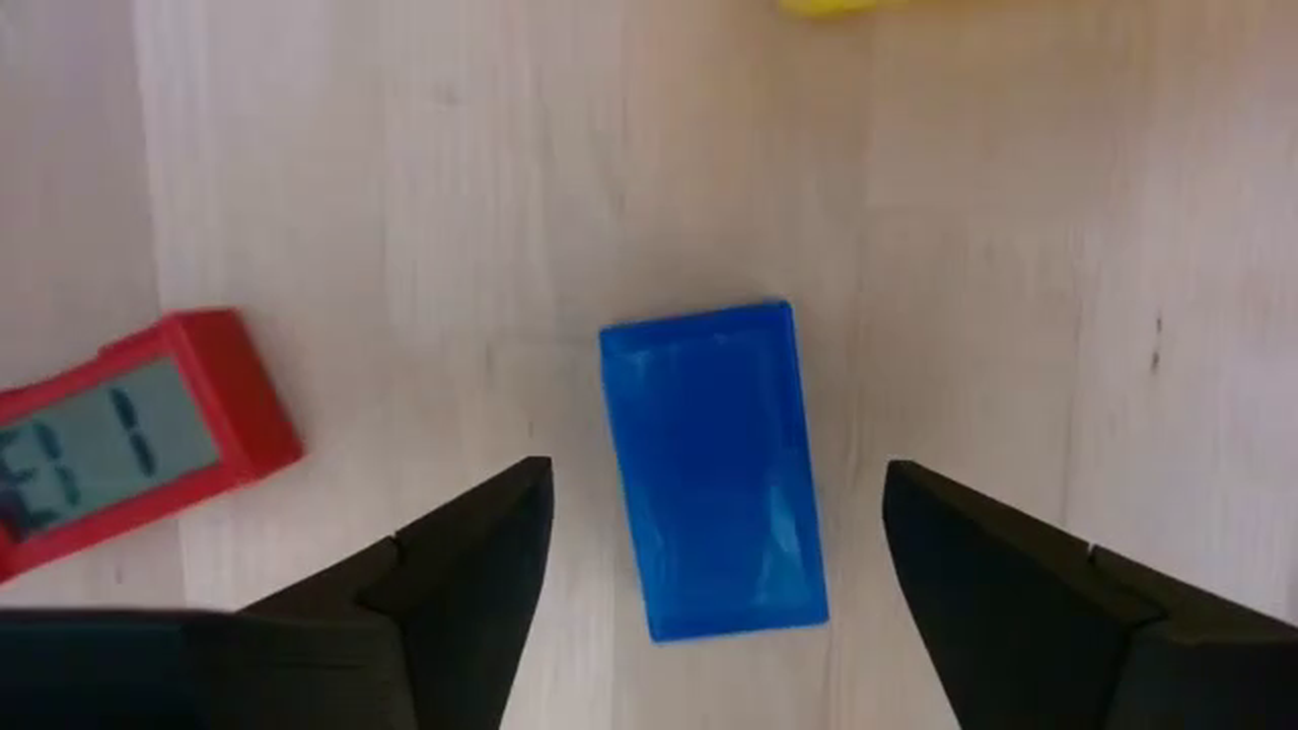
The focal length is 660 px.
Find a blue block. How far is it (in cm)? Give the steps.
Location: (712, 471)
Opposite edges: (694, 315), (732, 633)
Apparent size = sqrt((732 - 694)^2 + (633 - 315)^2) = 320 px
Real size ≈ 6.0 cm
Depth = focal length * real size / apparent size = 660 * 6.0 / 320 = 12.4 cm
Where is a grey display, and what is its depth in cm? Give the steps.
Location: (124, 439)
Opposite edges: (72, 395), (116, 502)
Apparent size = sqrt((116 - 72)^2 + (502 - 395)^2) = 116 px
Real size ≈ 2.2 cm
Depth = focal length * real size / apparent size = 660 * 2.2 / 116 = 12.5 cm
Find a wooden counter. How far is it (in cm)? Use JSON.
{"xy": [406, 183], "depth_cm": 12.9}
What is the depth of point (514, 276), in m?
0.131
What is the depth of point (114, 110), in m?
0.128
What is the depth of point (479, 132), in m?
0.127
